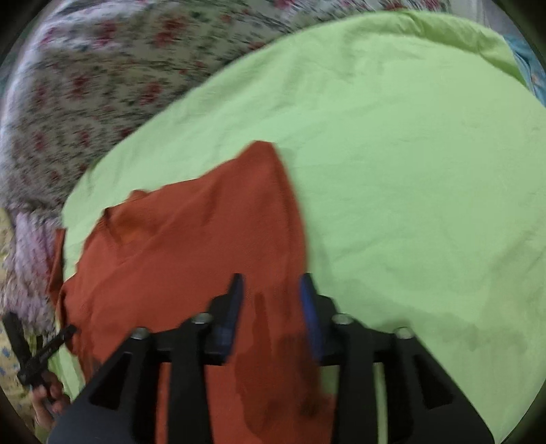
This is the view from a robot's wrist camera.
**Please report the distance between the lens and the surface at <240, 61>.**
Somewhere near 22.7 cm.

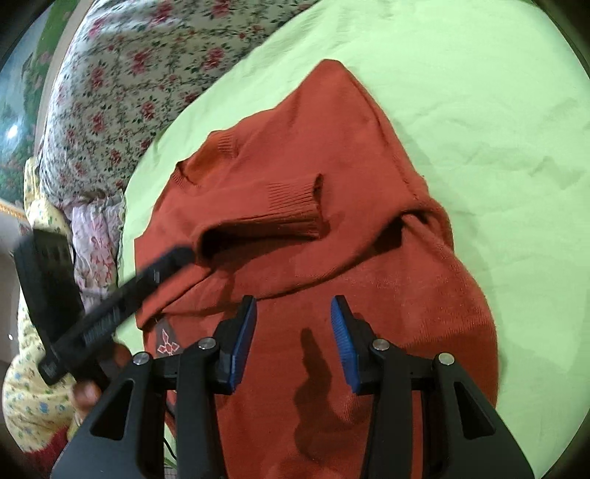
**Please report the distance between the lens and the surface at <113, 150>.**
Somewhere near 37.2 cm.

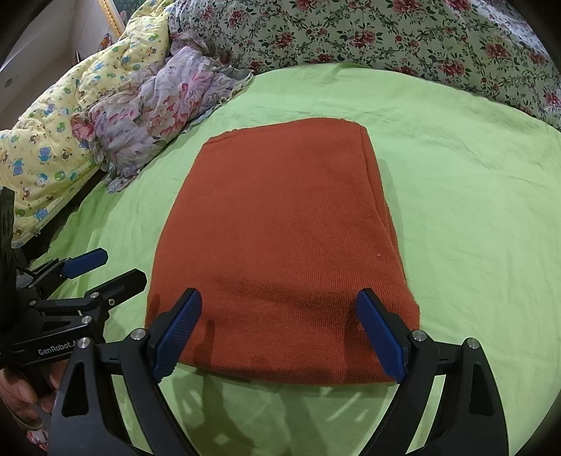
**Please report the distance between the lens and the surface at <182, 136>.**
Somewhere near 41.3 cm.

